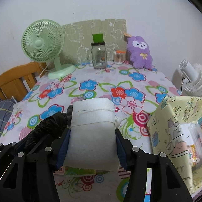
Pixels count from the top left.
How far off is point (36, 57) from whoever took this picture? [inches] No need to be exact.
I'd say 13 inches.
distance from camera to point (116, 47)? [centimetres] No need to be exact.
It's about 53 centimetres away.
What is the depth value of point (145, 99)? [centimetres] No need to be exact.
28 centimetres from the camera.
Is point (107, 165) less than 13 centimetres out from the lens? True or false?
true
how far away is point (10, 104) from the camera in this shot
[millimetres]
It's 594 millimetres away.
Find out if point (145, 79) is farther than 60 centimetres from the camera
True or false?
false
